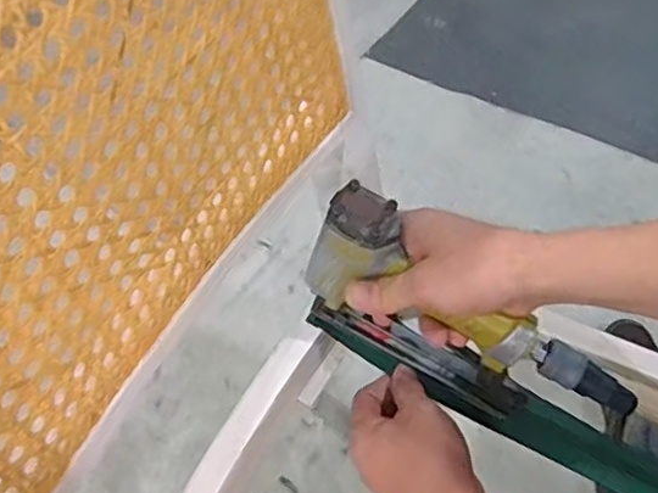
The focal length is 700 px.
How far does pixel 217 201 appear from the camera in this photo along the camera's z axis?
0.395 meters

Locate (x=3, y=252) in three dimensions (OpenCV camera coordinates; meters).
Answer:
(-0.124, 0.002, 0.277)

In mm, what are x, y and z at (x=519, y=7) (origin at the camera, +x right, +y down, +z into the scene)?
(431, -540, 1524)

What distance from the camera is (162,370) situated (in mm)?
1034

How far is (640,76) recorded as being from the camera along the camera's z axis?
1.282 metres

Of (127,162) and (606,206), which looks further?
(606,206)

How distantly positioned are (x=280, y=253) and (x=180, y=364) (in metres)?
0.238

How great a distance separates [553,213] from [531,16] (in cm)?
56.2

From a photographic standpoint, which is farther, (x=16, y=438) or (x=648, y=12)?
(x=648, y=12)

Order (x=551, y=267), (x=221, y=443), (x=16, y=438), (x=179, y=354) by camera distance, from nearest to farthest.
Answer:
(x=16, y=438)
(x=551, y=267)
(x=221, y=443)
(x=179, y=354)

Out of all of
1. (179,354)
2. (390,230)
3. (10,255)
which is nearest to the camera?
(10,255)

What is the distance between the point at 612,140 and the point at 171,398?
89.6 centimetres

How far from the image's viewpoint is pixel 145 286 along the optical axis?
1.199ft

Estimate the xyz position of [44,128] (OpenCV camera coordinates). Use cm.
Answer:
(-11.0, -4.6, 27.6)

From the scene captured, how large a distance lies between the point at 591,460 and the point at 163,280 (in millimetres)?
373

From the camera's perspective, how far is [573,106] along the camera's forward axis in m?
1.290

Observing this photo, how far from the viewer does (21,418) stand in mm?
314

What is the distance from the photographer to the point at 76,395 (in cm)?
34.4

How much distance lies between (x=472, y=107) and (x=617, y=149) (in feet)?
0.892

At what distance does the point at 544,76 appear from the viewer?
1.322 m

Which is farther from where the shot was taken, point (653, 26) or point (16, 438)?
point (653, 26)

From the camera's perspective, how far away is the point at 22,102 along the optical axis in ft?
0.869

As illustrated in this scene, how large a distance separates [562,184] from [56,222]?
1065 mm
